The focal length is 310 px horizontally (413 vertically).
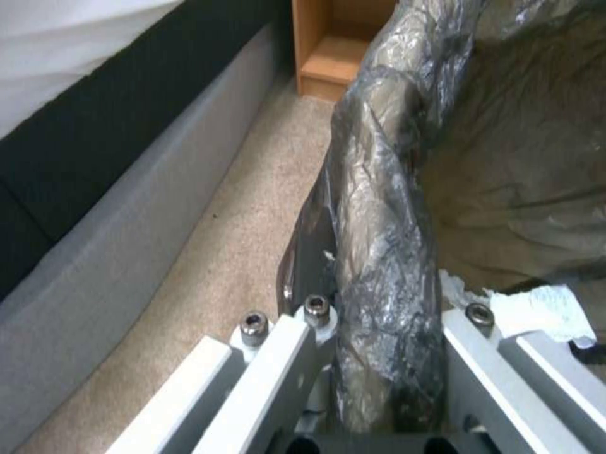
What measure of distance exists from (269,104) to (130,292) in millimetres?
590

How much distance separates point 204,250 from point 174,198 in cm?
11.1

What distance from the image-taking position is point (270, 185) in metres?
0.777

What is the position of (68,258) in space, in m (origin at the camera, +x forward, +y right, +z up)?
(0.445, -0.340, -0.028)

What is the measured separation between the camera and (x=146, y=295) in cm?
61.4

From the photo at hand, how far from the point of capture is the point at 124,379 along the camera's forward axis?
547 mm

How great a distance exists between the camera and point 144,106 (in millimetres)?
500

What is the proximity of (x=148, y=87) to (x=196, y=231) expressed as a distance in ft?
0.914

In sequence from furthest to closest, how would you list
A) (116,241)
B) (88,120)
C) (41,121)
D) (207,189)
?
(207,189) > (116,241) > (88,120) > (41,121)

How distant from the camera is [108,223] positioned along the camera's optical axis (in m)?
0.490

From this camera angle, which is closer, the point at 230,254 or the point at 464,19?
the point at 464,19

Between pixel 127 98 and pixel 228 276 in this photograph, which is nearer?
pixel 127 98

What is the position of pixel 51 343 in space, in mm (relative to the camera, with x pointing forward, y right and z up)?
(462, -379, -125)

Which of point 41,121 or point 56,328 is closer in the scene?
point 41,121

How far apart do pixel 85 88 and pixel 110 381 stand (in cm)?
37.7

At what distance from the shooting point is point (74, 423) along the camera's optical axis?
20.22 inches

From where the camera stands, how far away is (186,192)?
65.0cm

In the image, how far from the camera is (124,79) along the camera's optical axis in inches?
17.82

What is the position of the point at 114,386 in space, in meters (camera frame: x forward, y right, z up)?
(0.543, -0.332, -0.204)

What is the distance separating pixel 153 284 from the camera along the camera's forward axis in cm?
62.3

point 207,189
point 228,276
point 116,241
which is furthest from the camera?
point 207,189

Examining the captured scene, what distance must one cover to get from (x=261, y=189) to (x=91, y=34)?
43.0 cm

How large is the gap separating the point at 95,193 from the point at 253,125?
20.28 inches
